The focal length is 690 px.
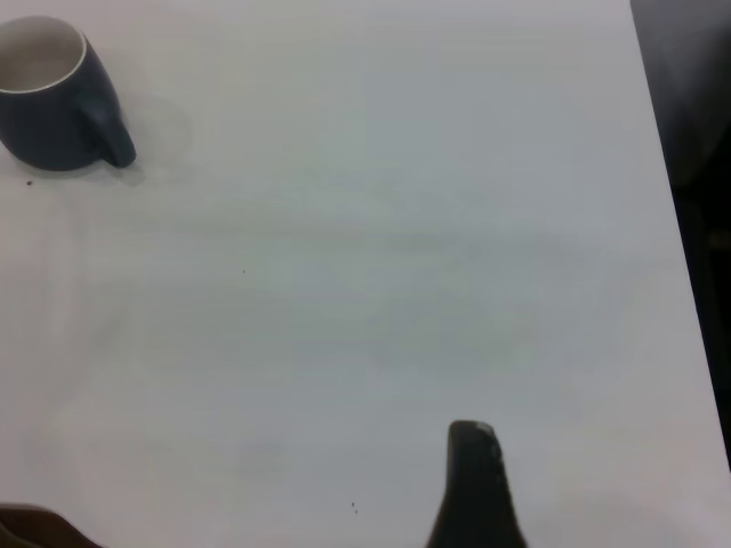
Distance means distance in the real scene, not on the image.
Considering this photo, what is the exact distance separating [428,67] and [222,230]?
24.5 cm

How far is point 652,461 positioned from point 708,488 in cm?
3.9

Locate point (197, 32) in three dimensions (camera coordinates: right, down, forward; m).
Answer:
(-0.148, -0.226, 0.639)

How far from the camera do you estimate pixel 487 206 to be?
0.565 metres

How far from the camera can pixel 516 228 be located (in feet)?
1.823

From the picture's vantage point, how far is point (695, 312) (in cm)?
52.6

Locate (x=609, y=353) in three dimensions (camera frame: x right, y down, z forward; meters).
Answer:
(0.182, 0.054, 0.510)

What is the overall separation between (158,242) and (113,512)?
0.199m

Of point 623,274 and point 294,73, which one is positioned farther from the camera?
point 294,73

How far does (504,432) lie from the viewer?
479 mm

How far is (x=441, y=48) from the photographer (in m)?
0.643

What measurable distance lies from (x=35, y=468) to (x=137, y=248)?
17.1 centimetres

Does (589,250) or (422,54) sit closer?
(589,250)

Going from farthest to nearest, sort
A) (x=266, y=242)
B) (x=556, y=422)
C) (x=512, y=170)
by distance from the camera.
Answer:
(x=512, y=170)
(x=266, y=242)
(x=556, y=422)

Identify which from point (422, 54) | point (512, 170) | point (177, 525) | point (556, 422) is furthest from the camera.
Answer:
point (422, 54)

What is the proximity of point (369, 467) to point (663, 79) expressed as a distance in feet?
2.473

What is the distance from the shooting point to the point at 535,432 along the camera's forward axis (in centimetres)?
48.0

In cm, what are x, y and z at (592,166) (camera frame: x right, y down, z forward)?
(19.6, -9.6, 58.8)

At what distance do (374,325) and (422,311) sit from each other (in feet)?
0.126

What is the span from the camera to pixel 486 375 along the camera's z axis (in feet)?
1.633

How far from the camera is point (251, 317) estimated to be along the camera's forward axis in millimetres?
510

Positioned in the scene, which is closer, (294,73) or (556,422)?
(556,422)

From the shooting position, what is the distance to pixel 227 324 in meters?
0.507
